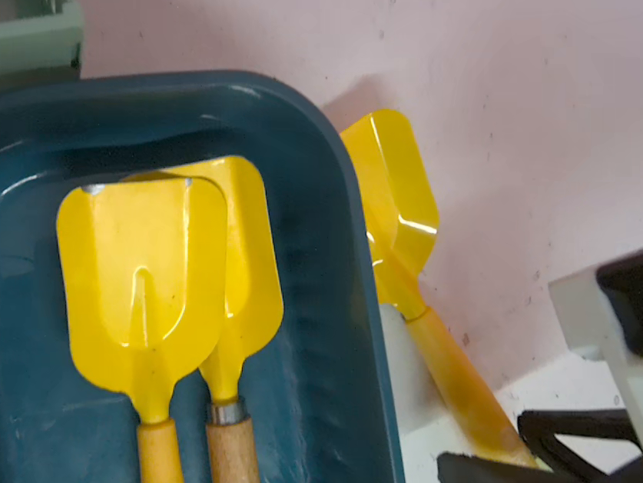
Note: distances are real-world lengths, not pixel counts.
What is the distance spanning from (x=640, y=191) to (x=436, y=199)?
0.537 feet

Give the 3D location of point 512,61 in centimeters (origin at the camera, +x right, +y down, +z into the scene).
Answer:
(11.1, -10.2, 34.0)

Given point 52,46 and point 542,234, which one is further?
point 542,234

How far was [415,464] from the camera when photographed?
298 millimetres

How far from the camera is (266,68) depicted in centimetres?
26.2

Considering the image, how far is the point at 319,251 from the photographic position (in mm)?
235

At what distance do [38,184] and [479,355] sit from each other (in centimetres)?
25.5

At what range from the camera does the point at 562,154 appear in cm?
35.7

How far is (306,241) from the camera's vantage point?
241 millimetres

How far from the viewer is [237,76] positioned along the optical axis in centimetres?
18.3

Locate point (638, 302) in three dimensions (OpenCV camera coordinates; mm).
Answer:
(105, 20, 201)

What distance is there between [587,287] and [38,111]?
0.680ft

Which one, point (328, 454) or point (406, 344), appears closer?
point (328, 454)

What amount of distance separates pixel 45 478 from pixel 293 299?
13.4cm

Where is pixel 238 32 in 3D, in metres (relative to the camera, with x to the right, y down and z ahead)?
(-0.043, -0.098, 0.255)

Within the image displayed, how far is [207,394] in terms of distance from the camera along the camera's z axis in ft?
0.786

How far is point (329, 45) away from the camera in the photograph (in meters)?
0.280

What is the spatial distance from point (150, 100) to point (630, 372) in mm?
188

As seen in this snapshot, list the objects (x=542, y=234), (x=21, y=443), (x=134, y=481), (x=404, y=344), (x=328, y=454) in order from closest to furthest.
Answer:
(x=21, y=443) < (x=134, y=481) < (x=328, y=454) < (x=404, y=344) < (x=542, y=234)

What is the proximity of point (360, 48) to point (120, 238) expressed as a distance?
6.56 inches

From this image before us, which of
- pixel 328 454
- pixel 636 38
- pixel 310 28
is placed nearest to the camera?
pixel 328 454

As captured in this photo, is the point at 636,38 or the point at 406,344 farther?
the point at 636,38

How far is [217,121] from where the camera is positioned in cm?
21.8
